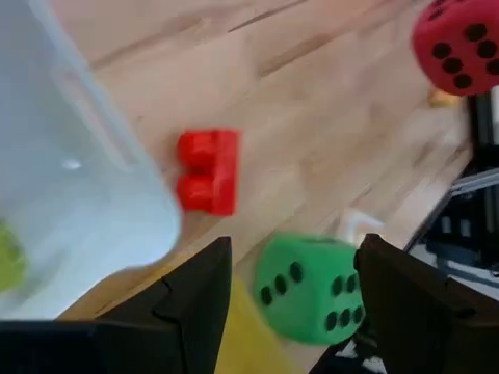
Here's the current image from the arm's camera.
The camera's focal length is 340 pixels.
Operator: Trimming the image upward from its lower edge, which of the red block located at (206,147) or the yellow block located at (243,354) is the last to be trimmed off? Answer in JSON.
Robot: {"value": "the red block"}
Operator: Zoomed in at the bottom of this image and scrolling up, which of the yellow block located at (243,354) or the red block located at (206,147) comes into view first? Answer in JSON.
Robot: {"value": "the yellow block"}
